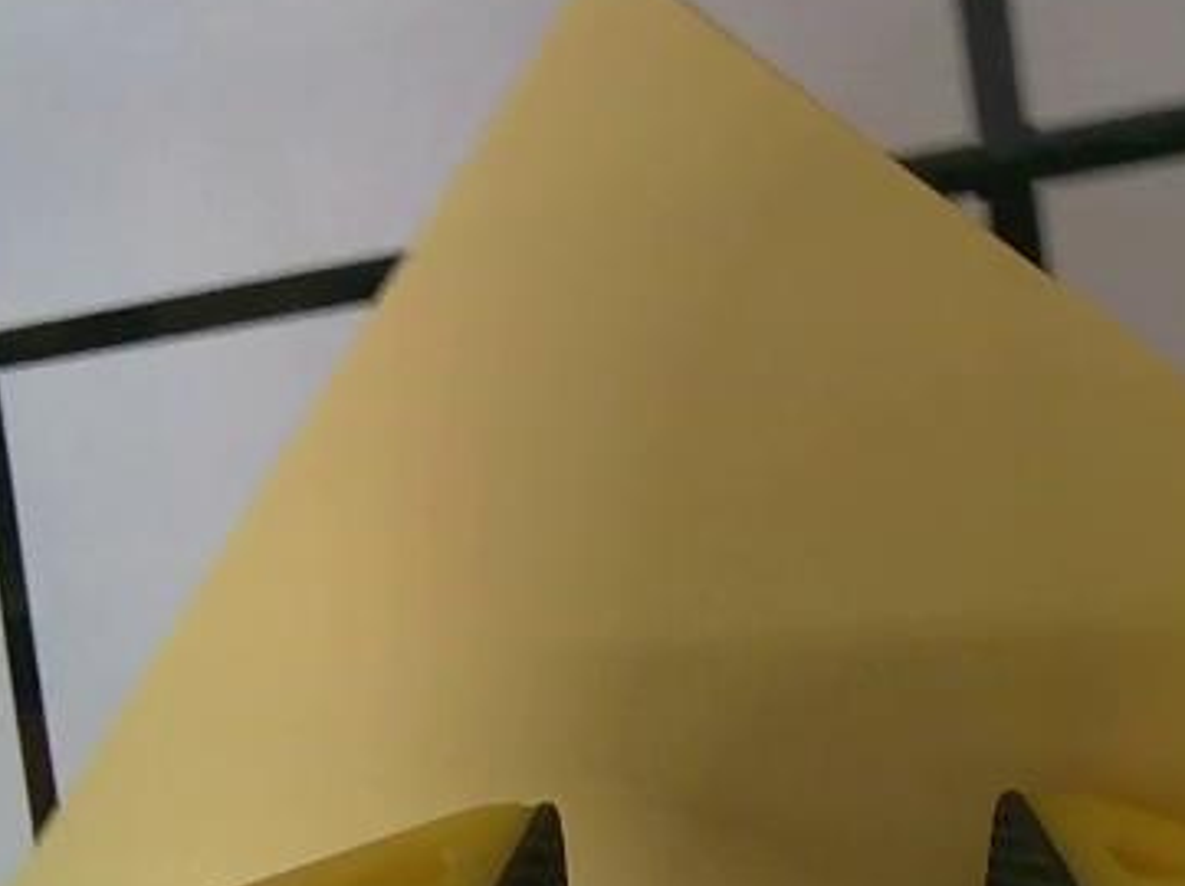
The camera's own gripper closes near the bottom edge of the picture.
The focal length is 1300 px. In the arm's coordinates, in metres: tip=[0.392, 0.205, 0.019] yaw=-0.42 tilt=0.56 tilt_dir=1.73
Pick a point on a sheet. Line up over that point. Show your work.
Sheet: at (786, 477)
Where the gripper would land: (811, 831)
Error right in the image ~ -0.001 m
Error up in the image ~ 0.027 m
Image right, in the arm's axes = (cos(yaw), sin(yaw)) = (cos(-0.42), sin(-0.42)) = (0.913, -0.408)
Image up, in the arm's axes = (-sin(yaw), cos(yaw)) = (0.408, 0.913)
Move = error right * image right + error up * image up = -0.001 * (0.913, -0.408) + 0.027 * (0.408, 0.913) = (0.010, 0.025) m
New position = tip + move = (0.392, 0.205) + (0.010, 0.025) = (0.402, 0.230) m
Length of the move = sqrt(0.010**2 + 0.025**2) = 0.027 m
Lined up before the move (within 0.02 m)? 0.027 >= 0.02, so no
